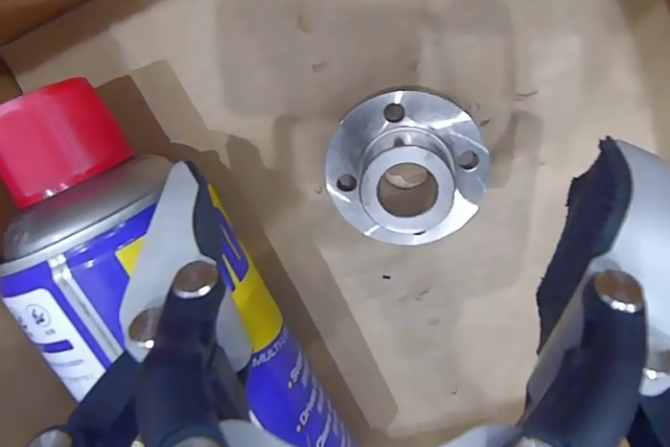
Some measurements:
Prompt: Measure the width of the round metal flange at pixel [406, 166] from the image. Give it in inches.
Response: 2.1

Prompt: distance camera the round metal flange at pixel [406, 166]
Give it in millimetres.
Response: 159

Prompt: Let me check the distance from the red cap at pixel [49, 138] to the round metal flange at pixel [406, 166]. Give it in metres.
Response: 0.103

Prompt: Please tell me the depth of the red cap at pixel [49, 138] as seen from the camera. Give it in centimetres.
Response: 11.9

